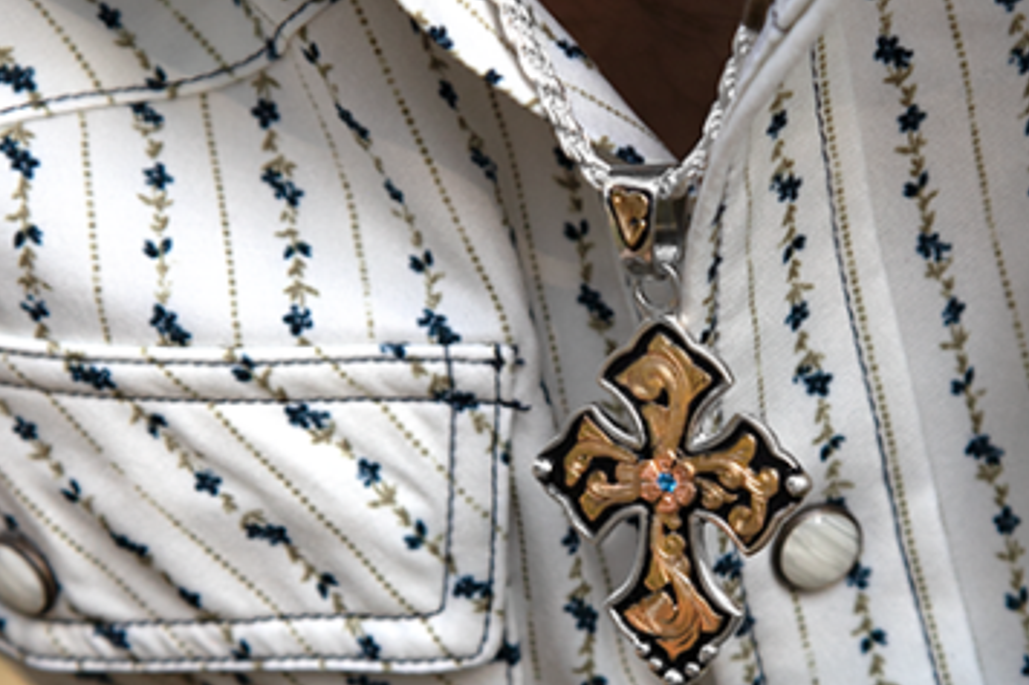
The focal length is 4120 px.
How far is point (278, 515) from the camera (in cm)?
54.7
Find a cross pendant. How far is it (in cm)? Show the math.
Position in the image: (672, 489)
Edge pixels: (654, 319), (689, 683)
Apparent size = √((689 - 654)² + (683 - 319)²) = 366 px
Physical size ≈ 4.7 cm
Distance = focal length · physical size / apparent size = 4120 · 4.7 / 366 = 52.9 cm
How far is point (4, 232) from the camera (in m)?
0.537
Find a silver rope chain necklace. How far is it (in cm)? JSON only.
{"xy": [648, 215], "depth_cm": 52.1}
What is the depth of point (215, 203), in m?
0.538
